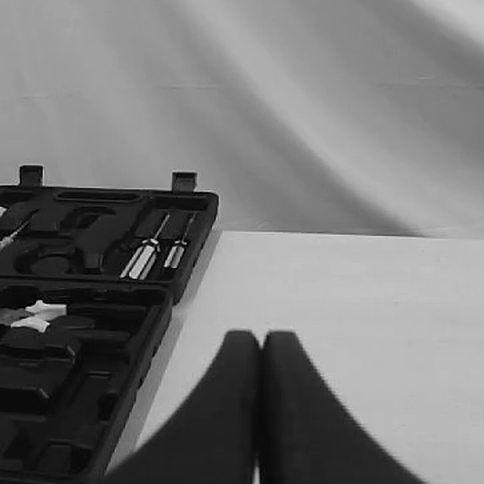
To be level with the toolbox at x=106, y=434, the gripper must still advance two hundred thirty-one millimetres.
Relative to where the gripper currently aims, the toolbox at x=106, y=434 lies eighty-three millimetres left and one hundred ninety-three millimetres down.
